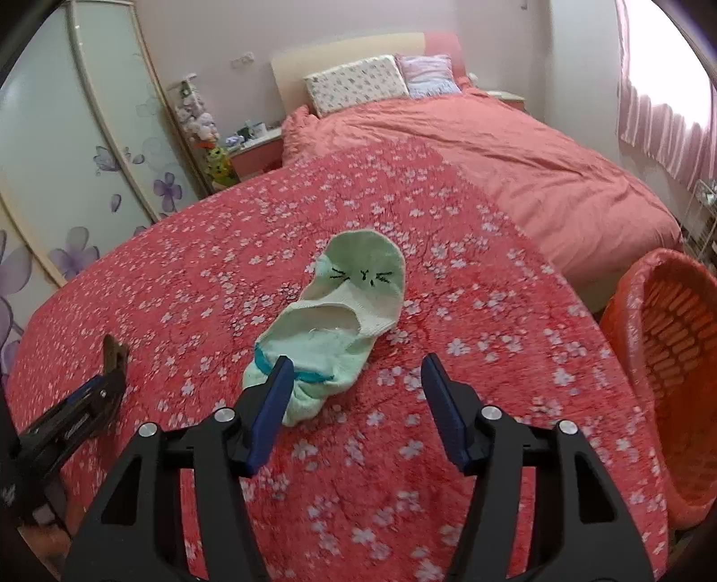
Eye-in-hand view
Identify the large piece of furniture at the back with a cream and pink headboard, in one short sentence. It is a bed.
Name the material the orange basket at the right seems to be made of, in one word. Plastic
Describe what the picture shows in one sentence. A bedroom is seen past black gripper fingers, with a small pale green cloth item lying on a red floral surface and a bed with pillows behind it.
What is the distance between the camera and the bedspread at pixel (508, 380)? roughly 5.0 inches
